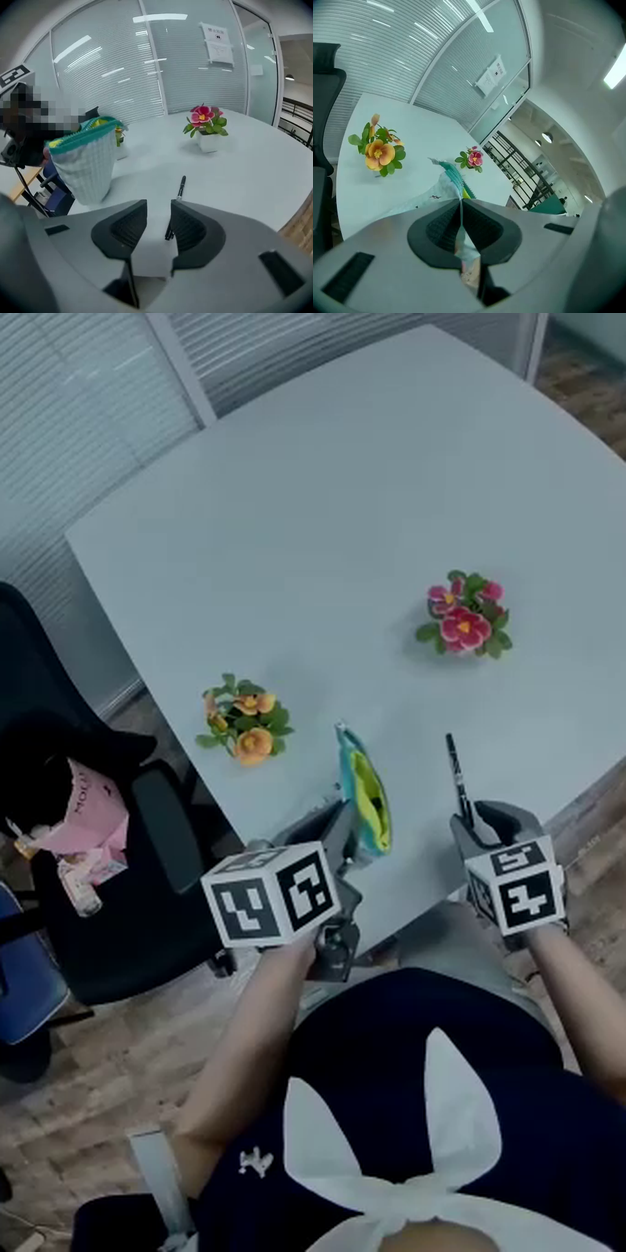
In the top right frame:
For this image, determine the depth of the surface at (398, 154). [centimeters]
Roughly 16.5 centimeters.
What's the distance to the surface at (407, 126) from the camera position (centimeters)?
It's 40.2 centimeters away.
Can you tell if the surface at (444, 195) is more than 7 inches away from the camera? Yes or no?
No
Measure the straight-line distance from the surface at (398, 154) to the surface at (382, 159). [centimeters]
It's about 4.3 centimeters.
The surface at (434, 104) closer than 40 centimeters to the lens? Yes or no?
No
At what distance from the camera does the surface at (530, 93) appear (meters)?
That's 1.869 meters.
